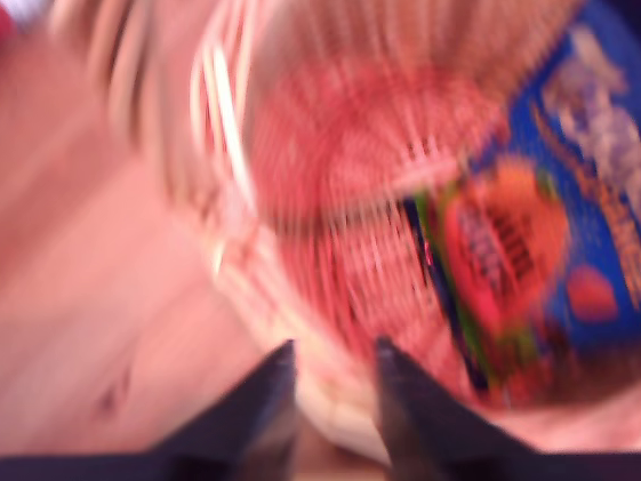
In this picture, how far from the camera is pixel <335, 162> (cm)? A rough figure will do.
29
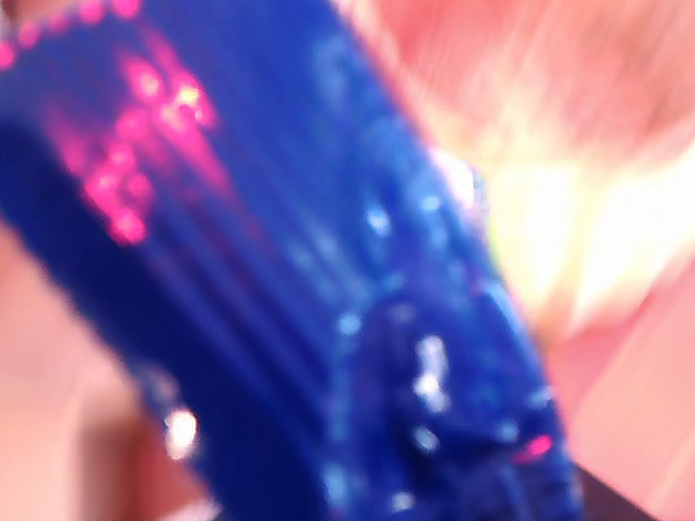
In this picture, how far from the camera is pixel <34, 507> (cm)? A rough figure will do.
31
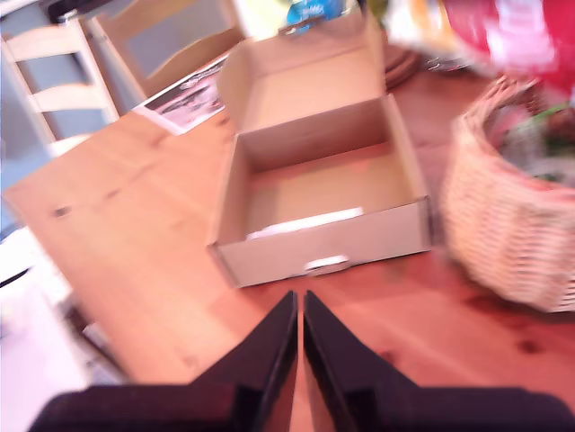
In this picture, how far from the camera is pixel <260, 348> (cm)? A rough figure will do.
9
